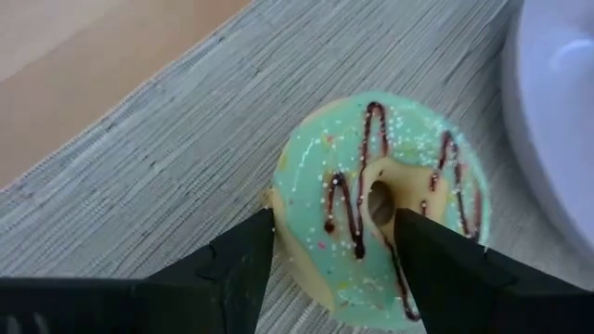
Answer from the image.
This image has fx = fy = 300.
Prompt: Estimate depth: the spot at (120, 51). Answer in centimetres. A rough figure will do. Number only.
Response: 11

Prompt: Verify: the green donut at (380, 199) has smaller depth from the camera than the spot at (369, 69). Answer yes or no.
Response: yes

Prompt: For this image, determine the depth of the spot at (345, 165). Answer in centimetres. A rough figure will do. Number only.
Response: 9

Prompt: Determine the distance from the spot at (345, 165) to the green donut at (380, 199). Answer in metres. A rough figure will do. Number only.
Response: 0.03

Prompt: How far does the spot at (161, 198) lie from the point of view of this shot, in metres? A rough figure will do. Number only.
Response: 0.10

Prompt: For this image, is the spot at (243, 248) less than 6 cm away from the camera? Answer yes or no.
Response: no

